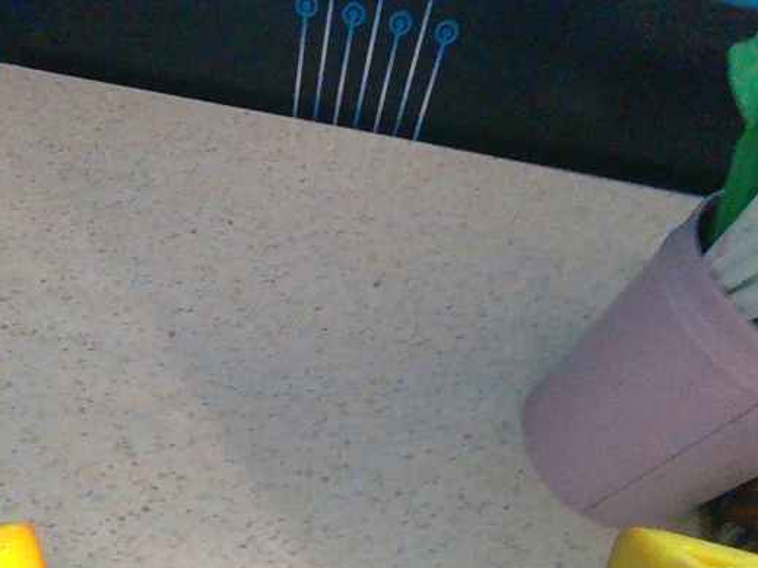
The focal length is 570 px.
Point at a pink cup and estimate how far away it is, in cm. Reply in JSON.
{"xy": [657, 416], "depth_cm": 24.4}
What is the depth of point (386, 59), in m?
0.462
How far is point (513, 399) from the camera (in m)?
0.356
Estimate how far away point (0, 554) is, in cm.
8.2
